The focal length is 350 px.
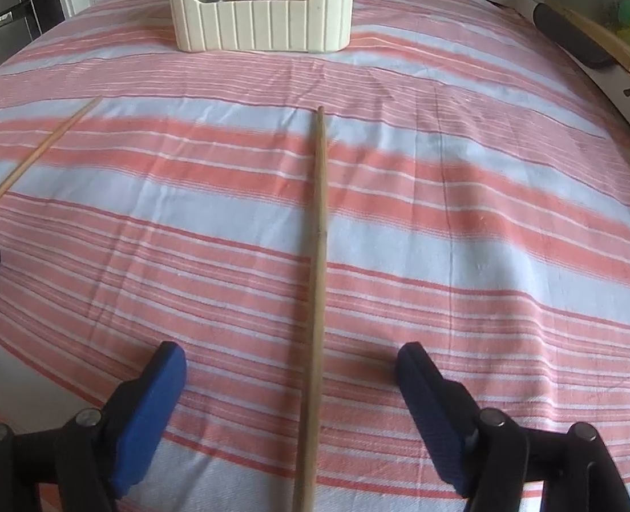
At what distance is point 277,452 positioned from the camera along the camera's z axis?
98 mm

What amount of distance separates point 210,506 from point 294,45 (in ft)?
0.999

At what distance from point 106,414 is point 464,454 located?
3.32 inches

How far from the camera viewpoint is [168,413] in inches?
3.51

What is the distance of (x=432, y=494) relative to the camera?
8.9 cm

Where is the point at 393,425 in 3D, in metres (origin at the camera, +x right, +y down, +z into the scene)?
(0.027, 0.056, 0.105)

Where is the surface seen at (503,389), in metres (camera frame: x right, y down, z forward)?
(0.071, 0.049, 0.111)

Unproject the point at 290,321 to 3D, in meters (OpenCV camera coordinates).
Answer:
(-0.009, 0.024, 0.125)

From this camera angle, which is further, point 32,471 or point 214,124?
point 214,124

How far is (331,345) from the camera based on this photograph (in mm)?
121

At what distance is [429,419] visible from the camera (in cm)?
8.3

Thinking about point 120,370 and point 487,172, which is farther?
point 487,172

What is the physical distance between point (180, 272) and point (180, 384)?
49 millimetres

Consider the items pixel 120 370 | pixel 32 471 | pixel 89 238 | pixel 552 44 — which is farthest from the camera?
pixel 552 44

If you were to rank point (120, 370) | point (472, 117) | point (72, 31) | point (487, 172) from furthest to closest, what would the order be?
point (72, 31), point (472, 117), point (487, 172), point (120, 370)

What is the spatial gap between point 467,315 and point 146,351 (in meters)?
0.124

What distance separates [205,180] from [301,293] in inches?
3.07

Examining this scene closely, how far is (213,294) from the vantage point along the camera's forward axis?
0.130 metres

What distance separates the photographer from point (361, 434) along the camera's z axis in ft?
0.337

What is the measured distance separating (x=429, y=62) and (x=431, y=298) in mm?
232

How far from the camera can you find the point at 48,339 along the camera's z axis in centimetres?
11.0

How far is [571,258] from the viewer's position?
0.149 m
